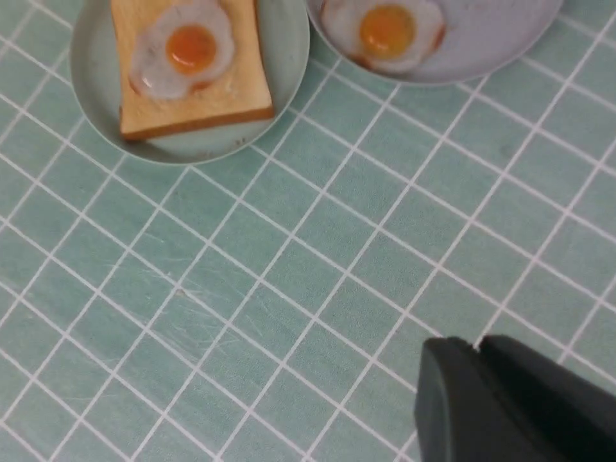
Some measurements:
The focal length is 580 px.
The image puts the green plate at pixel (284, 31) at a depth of 45.0 cm.
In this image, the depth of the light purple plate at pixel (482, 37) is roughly 42.8 cm.
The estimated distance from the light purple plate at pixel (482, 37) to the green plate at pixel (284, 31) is 14.5 cm.
